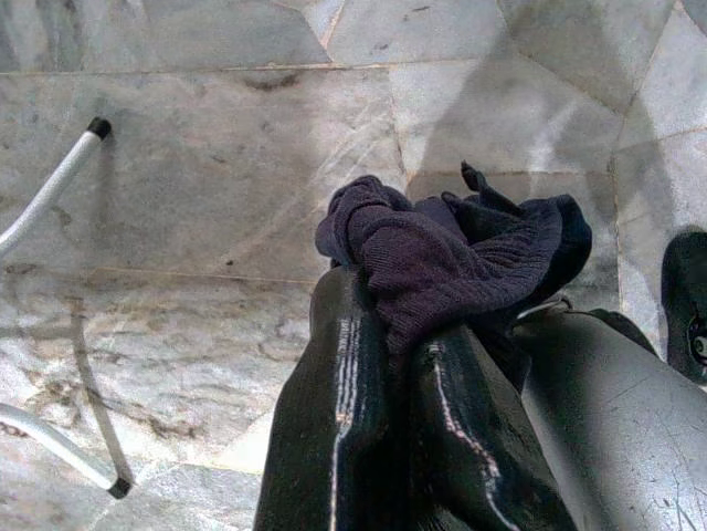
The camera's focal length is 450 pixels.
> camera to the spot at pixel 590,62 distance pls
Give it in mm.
Around 579 millimetres.
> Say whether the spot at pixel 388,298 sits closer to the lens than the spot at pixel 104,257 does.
Yes.
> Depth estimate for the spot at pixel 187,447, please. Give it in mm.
Around 725 millimetres.
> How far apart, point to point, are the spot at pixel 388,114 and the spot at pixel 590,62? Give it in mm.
Around 269 millimetres.
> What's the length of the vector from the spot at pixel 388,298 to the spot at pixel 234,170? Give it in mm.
Around 647 millimetres.
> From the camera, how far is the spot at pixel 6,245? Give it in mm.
Around 596 millimetres.
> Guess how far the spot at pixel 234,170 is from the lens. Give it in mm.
Around 672 millimetres.
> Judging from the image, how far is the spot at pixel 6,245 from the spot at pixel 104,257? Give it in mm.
Around 141 millimetres.
